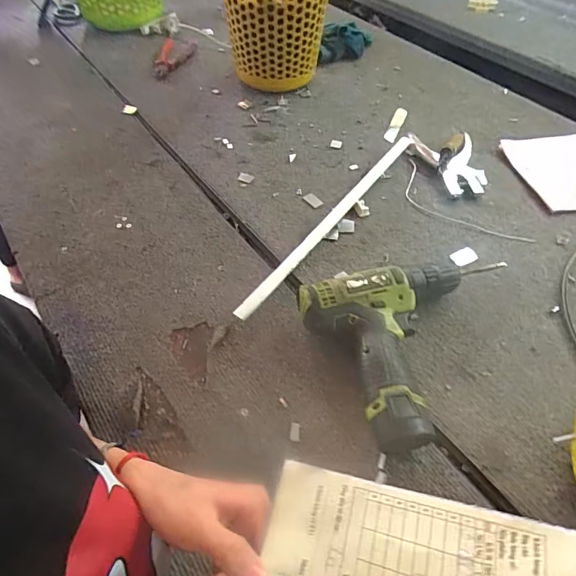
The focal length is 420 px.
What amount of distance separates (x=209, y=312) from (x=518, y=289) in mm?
368

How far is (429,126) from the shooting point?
73.9 cm

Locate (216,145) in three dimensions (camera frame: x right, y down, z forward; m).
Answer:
(-0.111, -0.221, 0.657)

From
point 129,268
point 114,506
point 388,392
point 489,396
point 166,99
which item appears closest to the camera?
point 114,506

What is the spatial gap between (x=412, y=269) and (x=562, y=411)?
19.8 centimetres

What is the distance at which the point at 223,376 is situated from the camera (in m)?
0.438

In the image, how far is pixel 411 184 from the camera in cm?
61.5

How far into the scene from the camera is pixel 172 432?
403 millimetres

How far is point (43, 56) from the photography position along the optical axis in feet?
2.588

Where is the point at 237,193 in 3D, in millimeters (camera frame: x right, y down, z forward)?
(-71, -134, 598)

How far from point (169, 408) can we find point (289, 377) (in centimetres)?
12.1

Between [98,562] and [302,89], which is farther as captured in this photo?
[302,89]

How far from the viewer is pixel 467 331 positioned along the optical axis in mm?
469

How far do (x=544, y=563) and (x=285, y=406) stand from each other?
0.248 metres

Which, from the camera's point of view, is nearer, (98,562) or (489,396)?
(98,562)

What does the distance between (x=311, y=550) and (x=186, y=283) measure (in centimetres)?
33.4

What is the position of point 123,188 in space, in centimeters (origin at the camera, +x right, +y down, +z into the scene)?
(-23.2, -14.0, 60.1)

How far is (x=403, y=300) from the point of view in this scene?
0.443 meters

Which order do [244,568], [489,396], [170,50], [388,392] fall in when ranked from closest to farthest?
[244,568] < [388,392] < [489,396] < [170,50]

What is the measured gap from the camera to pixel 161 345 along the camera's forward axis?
0.459m

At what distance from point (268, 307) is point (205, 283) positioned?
8.2cm

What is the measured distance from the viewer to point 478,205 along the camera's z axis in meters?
0.597

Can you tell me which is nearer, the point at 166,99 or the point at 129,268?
the point at 129,268
